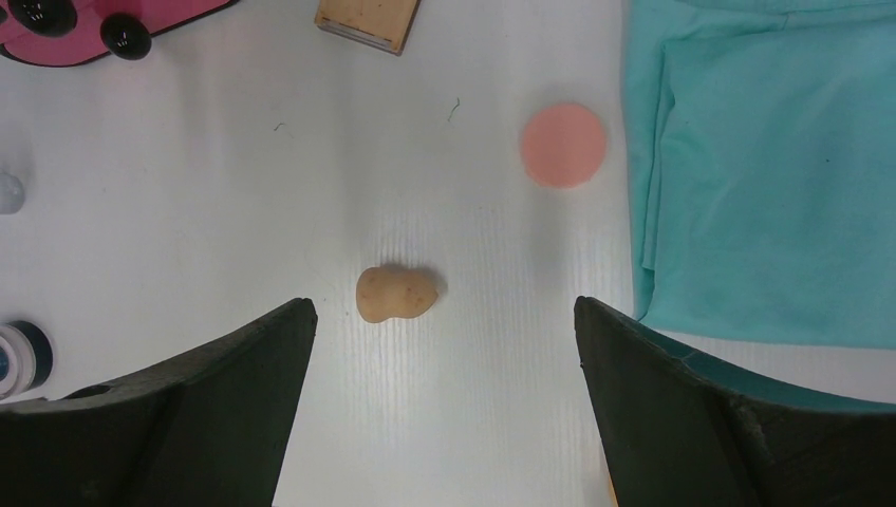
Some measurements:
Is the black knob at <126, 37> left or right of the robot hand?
left
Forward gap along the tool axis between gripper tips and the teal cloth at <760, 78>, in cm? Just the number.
16.8
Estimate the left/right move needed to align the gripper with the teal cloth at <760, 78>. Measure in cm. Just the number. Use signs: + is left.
-18.7
